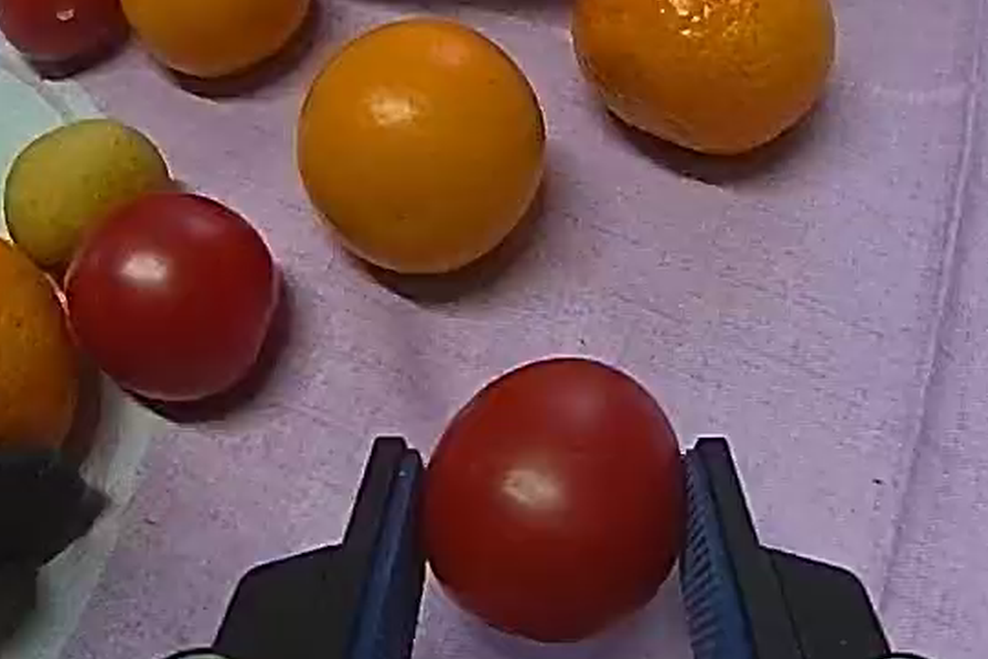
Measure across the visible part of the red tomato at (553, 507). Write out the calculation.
True size ≈ 3.0 cm
Edge pixels: (553, 359), (553, 643)
Apparent size = 643 - 359 = 284 px
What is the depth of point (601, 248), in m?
0.179
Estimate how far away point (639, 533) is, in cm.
10.8
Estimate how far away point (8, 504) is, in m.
0.131
